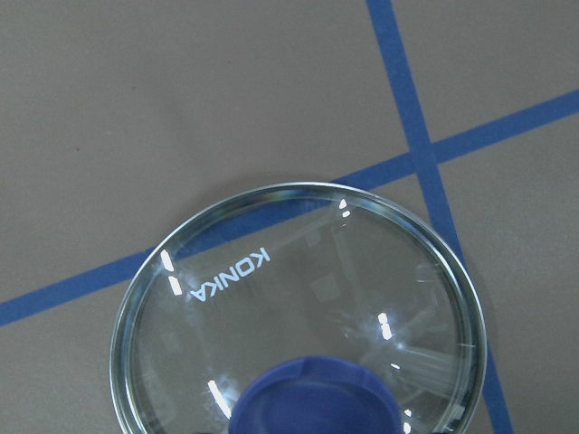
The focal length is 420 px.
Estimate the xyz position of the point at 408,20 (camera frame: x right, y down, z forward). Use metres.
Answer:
(0.051, -0.085, 0.180)

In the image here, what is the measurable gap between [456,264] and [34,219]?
0.193 metres

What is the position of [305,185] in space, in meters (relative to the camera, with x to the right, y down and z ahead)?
(0.007, -0.015, 0.189)

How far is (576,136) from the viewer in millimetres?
194

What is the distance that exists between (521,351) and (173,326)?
174 millimetres

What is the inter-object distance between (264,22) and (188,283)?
0.119 m

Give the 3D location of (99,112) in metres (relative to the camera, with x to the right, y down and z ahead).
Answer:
(-0.080, -0.045, 0.178)

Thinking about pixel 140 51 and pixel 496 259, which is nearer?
pixel 140 51

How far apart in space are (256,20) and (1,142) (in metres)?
0.120

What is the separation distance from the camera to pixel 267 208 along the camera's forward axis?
18.9cm

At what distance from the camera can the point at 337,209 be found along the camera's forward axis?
0.191m

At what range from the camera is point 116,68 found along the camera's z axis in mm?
175

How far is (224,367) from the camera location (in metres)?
0.199

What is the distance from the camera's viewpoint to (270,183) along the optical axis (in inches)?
7.42

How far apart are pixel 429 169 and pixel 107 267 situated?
0.502 ft

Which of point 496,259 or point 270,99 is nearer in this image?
point 270,99

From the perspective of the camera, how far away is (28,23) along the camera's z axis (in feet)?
0.555

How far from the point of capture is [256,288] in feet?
0.639

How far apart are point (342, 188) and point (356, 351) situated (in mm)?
79

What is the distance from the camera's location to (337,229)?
193 millimetres

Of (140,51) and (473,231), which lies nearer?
(140,51)
